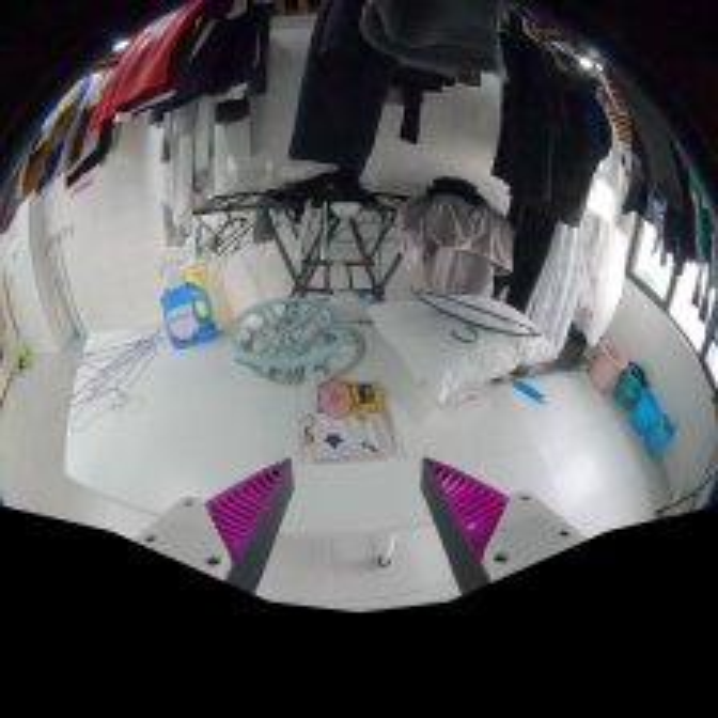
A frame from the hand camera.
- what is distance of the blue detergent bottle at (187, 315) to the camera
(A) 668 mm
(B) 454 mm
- (A) 668 mm
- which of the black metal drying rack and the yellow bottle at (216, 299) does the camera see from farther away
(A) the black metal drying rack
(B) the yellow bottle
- (B) the yellow bottle
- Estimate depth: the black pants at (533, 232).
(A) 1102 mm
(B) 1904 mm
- (A) 1102 mm
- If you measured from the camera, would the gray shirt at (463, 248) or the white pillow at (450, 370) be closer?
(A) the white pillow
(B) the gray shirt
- (A) the white pillow
